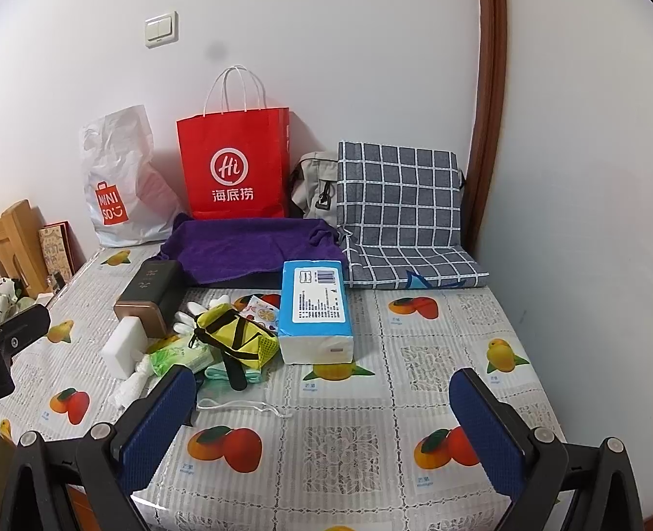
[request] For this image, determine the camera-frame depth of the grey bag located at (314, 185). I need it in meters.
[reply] 0.644 meters
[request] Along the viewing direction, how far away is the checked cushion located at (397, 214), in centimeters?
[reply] 59.4 centimeters
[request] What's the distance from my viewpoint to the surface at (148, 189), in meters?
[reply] 0.558 meters
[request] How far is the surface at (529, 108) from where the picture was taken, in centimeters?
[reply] 47.8 centimeters
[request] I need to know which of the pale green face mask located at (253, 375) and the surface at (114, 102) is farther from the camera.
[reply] the surface at (114, 102)
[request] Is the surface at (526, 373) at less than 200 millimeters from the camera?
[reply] no
